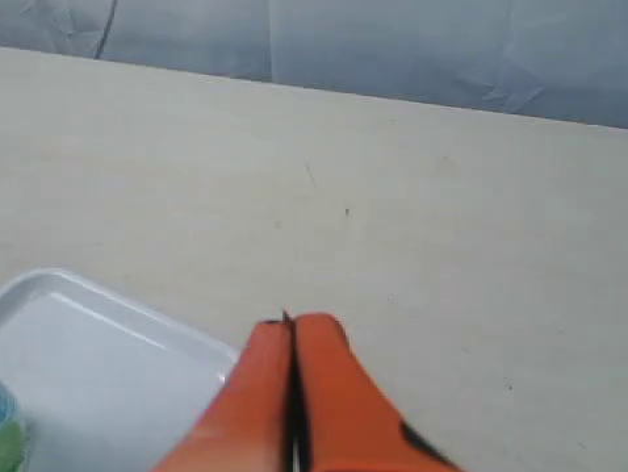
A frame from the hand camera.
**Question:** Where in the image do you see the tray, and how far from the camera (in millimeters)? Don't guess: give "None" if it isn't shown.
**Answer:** column 95, row 351, 431 mm

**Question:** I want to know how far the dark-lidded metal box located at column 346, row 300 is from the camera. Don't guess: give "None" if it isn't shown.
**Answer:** None

